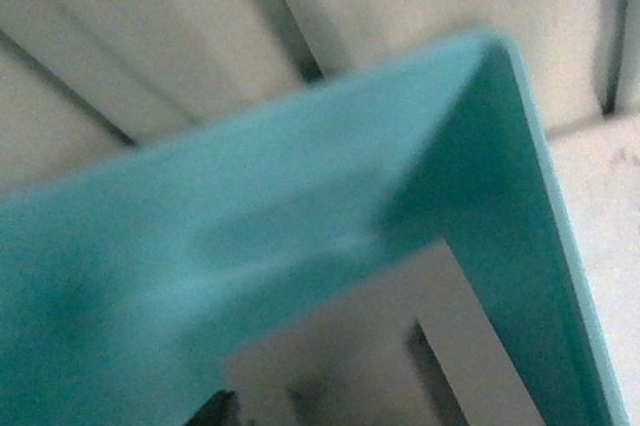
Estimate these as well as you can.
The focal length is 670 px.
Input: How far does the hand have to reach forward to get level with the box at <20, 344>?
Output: 8.4 inches
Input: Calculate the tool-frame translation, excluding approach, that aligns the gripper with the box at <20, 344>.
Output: left: 7.8 inches, then down: 6.3 inches
